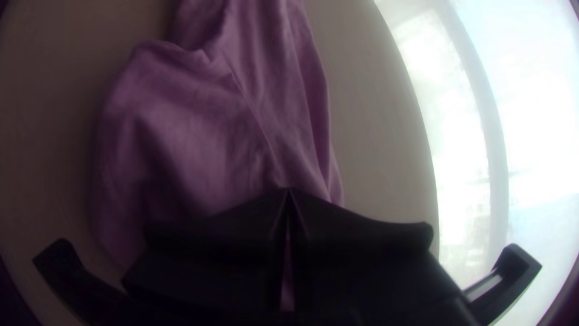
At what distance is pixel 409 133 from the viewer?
0.914ft

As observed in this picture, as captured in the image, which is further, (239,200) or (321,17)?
(321,17)

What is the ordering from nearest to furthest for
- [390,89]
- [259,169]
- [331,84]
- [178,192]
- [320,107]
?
[178,192] → [259,169] → [320,107] → [331,84] → [390,89]

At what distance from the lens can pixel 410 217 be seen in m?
0.234

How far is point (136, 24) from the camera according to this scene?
9.6cm

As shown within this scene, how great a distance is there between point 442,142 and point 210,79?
21.10 inches

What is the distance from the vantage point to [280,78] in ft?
0.405

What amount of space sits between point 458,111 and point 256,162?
20.76 inches

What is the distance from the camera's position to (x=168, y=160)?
0.236ft

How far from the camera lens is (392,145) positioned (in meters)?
0.237

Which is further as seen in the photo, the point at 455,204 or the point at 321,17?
the point at 455,204

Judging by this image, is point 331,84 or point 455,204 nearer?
point 331,84

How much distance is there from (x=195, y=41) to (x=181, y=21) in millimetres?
28

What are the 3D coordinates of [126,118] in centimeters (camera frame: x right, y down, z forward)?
(-6.6, -0.8, 6.4)

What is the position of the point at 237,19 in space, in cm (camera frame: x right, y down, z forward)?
(-3.4, -7.6, 11.4)

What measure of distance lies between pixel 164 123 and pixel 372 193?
0.189 m

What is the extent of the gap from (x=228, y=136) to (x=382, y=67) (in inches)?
10.49

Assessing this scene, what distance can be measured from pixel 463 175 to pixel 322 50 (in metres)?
0.477

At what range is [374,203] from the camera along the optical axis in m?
0.190

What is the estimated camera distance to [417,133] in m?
0.303

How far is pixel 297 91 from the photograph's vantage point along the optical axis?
0.417 feet

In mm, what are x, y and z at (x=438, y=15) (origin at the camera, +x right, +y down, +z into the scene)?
(406, -335, 381)

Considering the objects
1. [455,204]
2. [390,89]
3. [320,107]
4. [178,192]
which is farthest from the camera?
[455,204]
